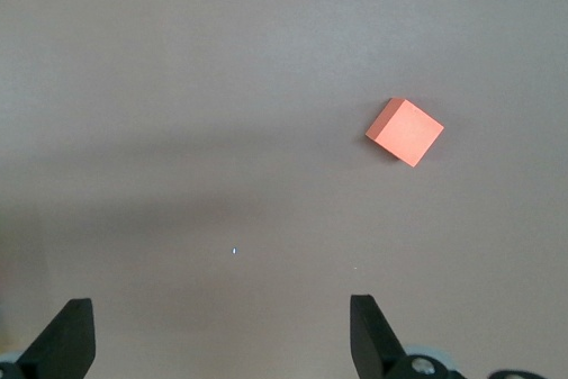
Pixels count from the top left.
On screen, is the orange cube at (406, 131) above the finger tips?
yes
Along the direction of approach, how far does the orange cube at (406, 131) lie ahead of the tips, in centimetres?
37 centimetres
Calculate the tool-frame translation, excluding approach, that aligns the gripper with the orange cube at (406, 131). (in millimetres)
right 204 millimetres and up 35 millimetres
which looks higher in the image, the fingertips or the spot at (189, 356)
the fingertips
